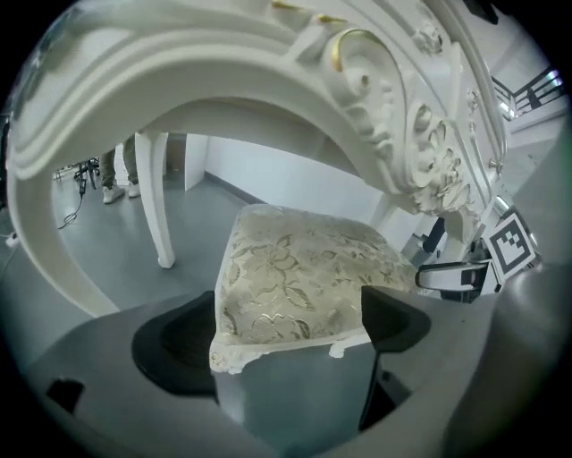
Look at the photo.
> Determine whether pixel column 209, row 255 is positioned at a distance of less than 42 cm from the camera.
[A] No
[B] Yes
A
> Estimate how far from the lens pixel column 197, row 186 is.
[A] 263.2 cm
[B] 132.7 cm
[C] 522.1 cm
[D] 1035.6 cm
B
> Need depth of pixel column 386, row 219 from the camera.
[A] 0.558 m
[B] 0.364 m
A
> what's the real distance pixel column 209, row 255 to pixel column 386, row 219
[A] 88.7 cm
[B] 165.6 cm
A
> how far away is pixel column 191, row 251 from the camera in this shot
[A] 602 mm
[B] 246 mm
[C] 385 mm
A
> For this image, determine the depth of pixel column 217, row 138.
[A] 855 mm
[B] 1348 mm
B
